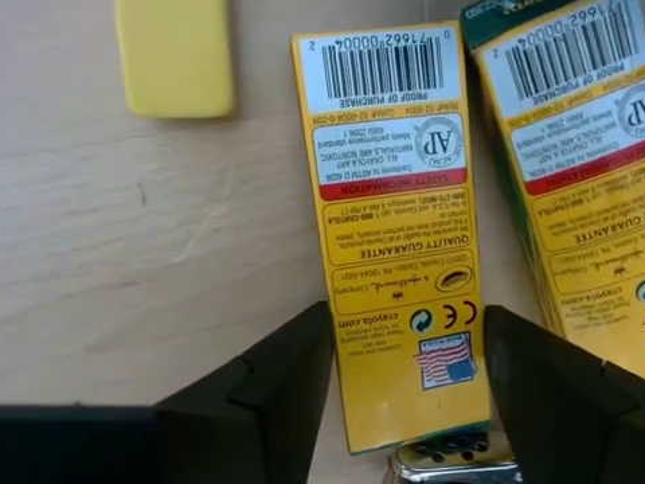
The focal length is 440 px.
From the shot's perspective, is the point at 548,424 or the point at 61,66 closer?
the point at 548,424

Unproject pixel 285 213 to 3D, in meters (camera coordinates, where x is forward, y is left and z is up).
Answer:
(0.105, 0.008, 0.007)

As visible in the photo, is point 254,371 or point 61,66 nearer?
point 254,371

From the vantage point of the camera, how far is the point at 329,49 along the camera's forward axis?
3.40 inches

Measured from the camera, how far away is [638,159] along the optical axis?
8.4 centimetres

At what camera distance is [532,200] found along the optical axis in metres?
0.087

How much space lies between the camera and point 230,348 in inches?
4.32

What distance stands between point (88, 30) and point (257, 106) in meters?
0.038

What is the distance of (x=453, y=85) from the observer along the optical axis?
3.40 inches

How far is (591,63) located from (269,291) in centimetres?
8.6

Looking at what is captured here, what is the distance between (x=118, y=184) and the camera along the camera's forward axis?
10.2cm

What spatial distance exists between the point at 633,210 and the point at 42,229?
130mm

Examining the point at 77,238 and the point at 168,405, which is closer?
the point at 168,405

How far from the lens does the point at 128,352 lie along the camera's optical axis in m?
0.109

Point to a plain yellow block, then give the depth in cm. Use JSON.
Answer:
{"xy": [174, 57], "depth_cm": 9.1}

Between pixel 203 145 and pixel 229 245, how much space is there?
2.3cm

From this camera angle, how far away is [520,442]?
0.081m

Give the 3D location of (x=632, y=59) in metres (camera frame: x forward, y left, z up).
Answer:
(0.082, -0.062, 0.037)

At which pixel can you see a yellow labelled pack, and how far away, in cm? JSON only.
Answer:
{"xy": [394, 230], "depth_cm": 9.1}
